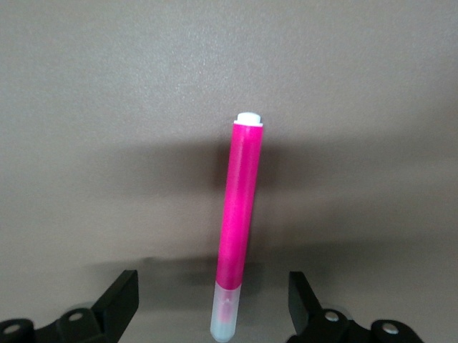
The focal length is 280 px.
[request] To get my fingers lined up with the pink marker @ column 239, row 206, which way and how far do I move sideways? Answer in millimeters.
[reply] Right: 14 millimetres
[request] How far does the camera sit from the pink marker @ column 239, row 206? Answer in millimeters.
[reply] 139 millimetres
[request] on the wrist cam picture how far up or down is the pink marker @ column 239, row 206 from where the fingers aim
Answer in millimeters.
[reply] Up: 48 millimetres
